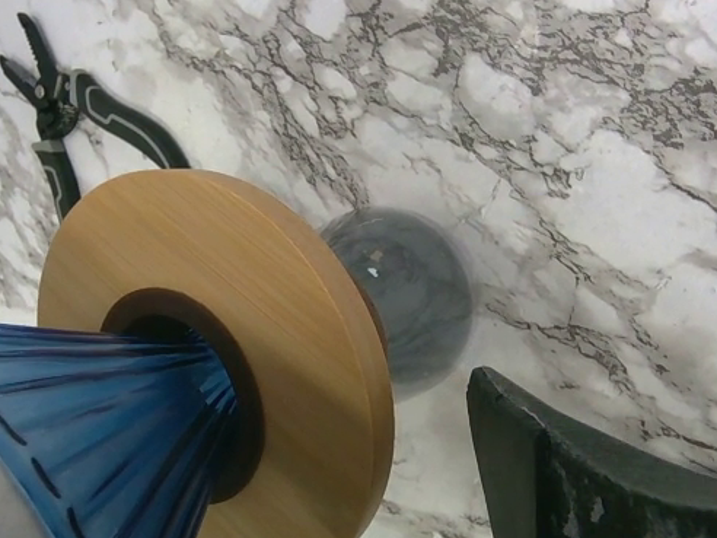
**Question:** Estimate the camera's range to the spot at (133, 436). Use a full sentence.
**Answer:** Relative to the camera, the spot at (133, 436) sits at a depth of 110 mm.

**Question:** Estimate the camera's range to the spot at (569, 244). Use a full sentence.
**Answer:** Relative to the camera, the spot at (569, 244) sits at a depth of 234 mm.

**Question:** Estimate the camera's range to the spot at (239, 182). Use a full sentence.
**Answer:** Relative to the camera, the spot at (239, 182) sits at a depth of 137 mm.

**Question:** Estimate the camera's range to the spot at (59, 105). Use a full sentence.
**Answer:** Relative to the camera, the spot at (59, 105) sits at a depth of 365 mm.

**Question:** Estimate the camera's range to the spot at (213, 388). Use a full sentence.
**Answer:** Relative to the camera, the spot at (213, 388) sits at a depth of 144 mm.

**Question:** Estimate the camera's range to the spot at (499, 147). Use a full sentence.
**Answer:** Relative to the camera, the spot at (499, 147) sits at a depth of 241 mm.

